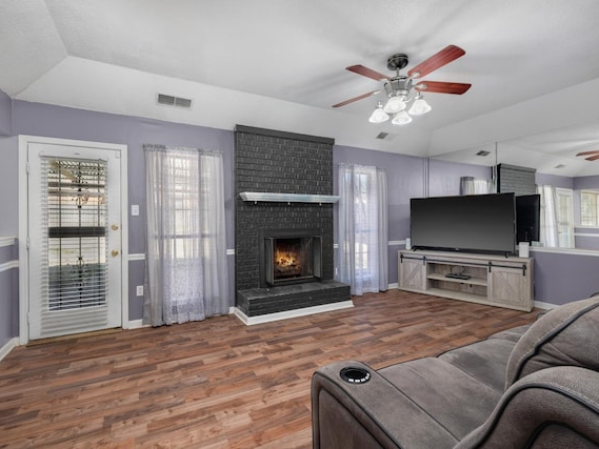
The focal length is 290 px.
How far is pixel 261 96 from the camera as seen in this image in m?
3.70

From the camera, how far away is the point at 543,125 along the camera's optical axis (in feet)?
13.5

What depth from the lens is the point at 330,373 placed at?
3.87ft

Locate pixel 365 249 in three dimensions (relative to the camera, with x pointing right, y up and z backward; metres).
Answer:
(1.15, -0.44, -5.07)

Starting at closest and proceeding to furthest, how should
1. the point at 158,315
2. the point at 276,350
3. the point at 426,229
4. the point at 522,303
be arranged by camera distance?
the point at 276,350
the point at 158,315
the point at 522,303
the point at 426,229

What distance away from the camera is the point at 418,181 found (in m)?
5.71

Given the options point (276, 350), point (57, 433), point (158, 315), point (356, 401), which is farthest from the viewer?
point (158, 315)

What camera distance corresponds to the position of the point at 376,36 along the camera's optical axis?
2572mm

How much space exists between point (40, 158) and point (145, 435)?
3012mm

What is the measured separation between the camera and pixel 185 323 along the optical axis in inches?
142

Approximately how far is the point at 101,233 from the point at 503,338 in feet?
12.7

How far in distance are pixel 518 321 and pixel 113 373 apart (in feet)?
15.0

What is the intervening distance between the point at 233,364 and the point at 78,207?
2442mm

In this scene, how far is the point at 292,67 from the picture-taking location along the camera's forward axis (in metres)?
3.08

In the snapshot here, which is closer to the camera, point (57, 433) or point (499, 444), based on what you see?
point (499, 444)

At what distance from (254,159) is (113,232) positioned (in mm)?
2007

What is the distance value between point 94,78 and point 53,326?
270 centimetres

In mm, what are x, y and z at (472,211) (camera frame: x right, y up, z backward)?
(2737, 202, -4677)

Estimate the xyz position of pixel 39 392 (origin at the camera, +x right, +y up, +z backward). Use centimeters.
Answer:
(-200, -129, -216)

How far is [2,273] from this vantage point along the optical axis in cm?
272

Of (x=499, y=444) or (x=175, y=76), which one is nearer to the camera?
(x=499, y=444)

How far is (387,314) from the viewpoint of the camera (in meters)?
3.95

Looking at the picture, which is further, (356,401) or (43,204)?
(43,204)
